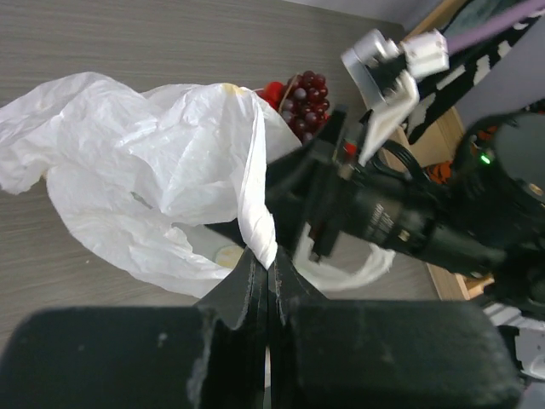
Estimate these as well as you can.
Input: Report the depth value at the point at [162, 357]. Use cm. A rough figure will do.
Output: 3 cm.
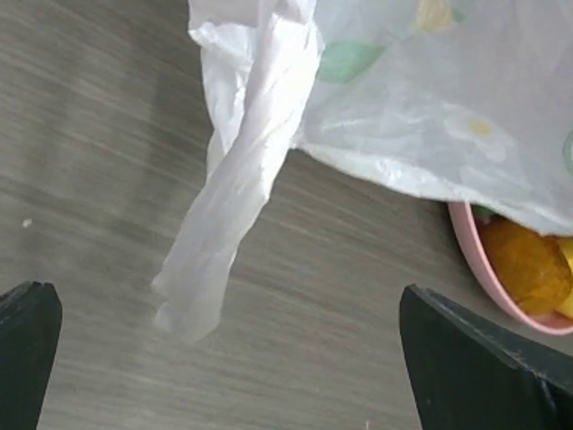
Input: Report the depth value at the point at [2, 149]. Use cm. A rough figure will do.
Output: 22 cm.
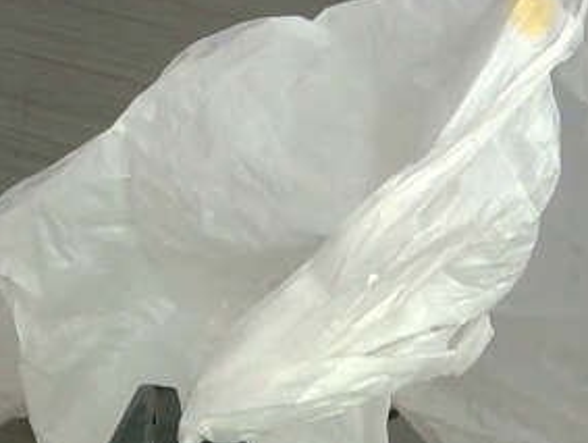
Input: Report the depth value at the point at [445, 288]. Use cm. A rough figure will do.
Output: 13 cm.
